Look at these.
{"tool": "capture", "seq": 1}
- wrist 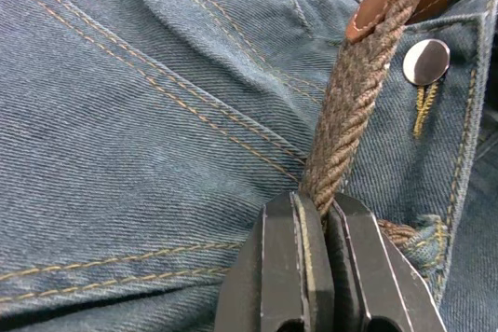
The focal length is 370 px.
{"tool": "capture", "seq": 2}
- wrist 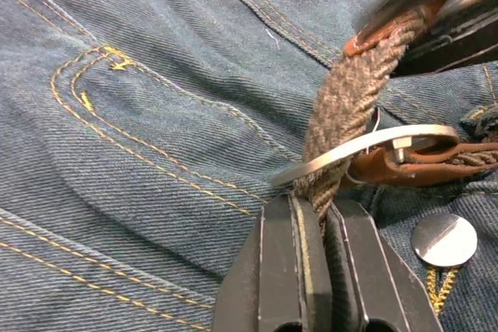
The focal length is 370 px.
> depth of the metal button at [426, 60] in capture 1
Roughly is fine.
It's 12 cm away.
